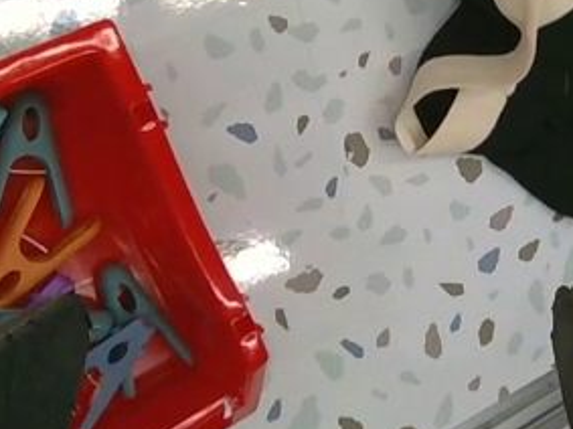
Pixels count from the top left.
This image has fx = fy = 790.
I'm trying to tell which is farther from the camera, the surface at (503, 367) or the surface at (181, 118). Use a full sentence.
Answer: Between the surface at (503, 367) and the surface at (181, 118), the more distant from the lens is the surface at (503, 367).
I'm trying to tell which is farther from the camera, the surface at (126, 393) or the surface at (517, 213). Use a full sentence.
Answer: Between the surface at (126, 393) and the surface at (517, 213), the more distant from the lens is the surface at (517, 213).
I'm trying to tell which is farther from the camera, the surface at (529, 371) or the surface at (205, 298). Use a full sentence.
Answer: Between the surface at (529, 371) and the surface at (205, 298), the more distant from the lens is the surface at (529, 371).
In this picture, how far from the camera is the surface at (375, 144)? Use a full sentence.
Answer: The surface at (375, 144) sits 16.6 inches from the camera.
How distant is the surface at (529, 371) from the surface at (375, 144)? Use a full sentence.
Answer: The estimated distance from the surface at (529, 371) to the surface at (375, 144) is 7.1 inches.
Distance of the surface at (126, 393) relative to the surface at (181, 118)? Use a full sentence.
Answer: Taking depth into account, the surface at (181, 118) and the surface at (126, 393) are 4.9 inches apart.
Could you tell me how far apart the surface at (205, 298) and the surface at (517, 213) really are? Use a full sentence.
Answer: The distance separating the surface at (205, 298) and the surface at (517, 213) is roughly 9.4 inches.
